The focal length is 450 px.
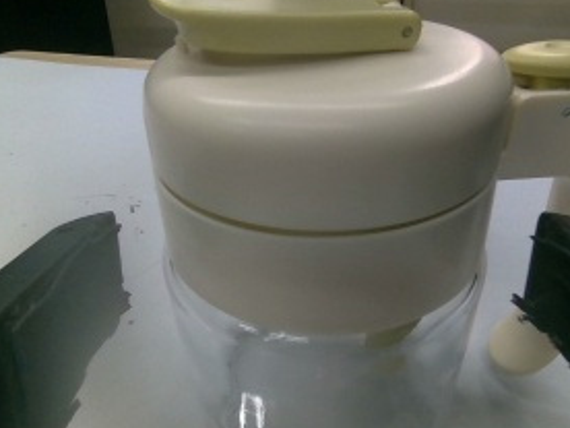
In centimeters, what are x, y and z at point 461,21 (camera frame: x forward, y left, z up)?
(133.6, -53.3, 58.1)

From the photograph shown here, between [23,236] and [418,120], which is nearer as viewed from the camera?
[418,120]

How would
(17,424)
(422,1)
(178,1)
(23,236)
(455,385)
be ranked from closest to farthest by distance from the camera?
1. (17,424)
2. (178,1)
3. (455,385)
4. (23,236)
5. (422,1)

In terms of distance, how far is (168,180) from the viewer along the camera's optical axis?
88 millimetres

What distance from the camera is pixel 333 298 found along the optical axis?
0.087 m

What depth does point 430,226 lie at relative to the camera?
0.272 feet

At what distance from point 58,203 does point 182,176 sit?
0.211 meters

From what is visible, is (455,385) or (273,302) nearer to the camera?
(273,302)

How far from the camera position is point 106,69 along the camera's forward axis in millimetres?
467

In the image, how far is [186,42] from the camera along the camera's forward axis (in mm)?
86

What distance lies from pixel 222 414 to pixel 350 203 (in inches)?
4.20

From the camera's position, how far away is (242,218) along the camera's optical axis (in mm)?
80

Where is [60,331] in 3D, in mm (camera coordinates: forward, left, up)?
(67, 33, -17)

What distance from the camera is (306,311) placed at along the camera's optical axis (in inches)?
3.50

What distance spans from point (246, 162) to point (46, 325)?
1.51 inches

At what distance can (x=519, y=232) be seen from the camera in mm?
222

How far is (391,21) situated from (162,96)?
0.149ft
